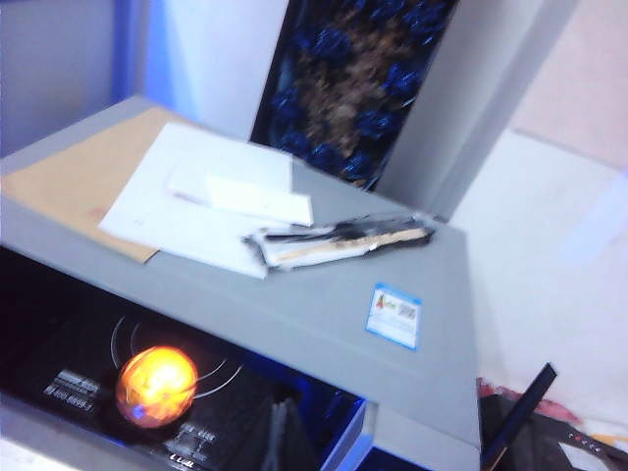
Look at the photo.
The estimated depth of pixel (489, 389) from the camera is 0.723 metres.
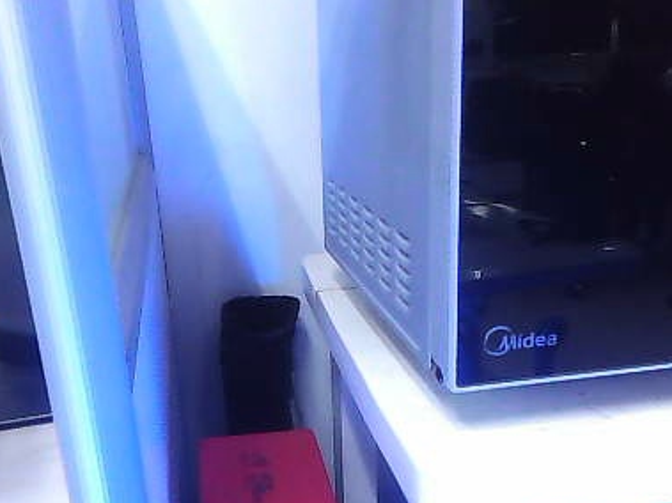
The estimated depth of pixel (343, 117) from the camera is 0.608 metres.
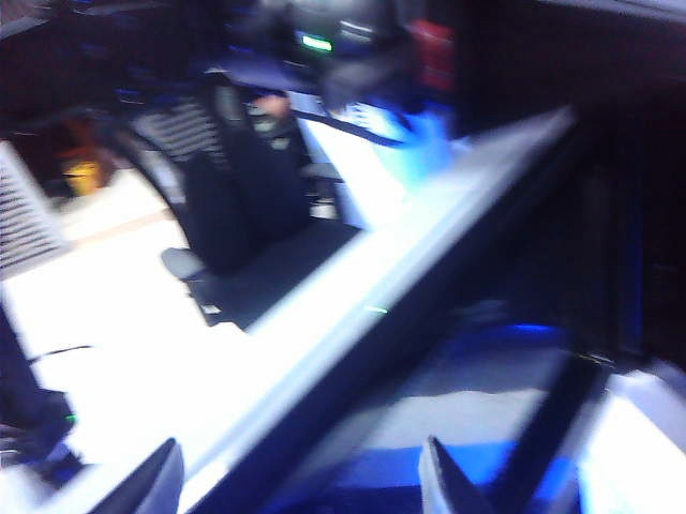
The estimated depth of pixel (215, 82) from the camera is 0.244 metres.
